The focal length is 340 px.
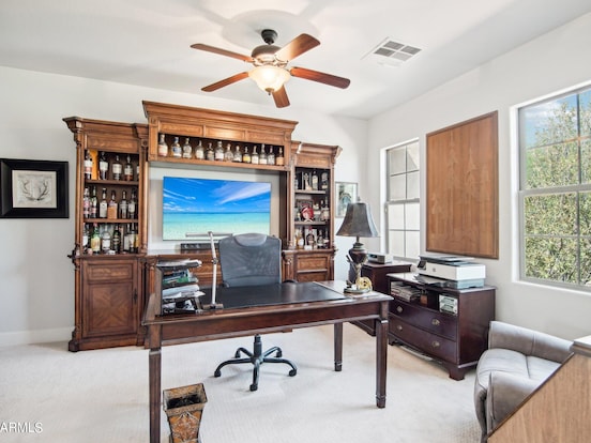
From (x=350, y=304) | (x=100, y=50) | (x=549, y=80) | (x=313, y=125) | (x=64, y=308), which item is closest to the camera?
(x=350, y=304)

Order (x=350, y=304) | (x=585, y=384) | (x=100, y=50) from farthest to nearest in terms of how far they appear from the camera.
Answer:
(x=100, y=50) → (x=350, y=304) → (x=585, y=384)

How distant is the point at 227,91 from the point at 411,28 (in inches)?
86.6

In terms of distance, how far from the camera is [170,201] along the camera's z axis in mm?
3912

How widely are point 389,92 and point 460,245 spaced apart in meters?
1.95

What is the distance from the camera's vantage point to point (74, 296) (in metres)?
3.61

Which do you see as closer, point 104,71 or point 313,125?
point 104,71

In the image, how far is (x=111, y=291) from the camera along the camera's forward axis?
11.4ft

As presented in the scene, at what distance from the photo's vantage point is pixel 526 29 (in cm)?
254

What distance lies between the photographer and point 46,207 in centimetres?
360

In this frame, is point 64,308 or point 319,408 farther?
point 64,308

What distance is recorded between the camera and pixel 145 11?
2474mm

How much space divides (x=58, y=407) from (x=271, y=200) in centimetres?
288

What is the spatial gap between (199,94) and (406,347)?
3.68 metres

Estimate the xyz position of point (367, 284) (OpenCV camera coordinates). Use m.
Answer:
(0.52, 0.45, 2.38)

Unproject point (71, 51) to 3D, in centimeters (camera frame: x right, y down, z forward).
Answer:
(-201, -153, 310)

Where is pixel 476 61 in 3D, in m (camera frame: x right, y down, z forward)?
(1.71, -1.51, 3.09)

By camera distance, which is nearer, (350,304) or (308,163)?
(350,304)

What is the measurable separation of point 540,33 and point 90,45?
12.3 ft

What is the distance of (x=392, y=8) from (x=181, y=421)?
9.80 feet

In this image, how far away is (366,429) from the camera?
2033 mm

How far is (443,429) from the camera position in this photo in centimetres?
203

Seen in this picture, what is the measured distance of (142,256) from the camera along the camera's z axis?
353 centimetres
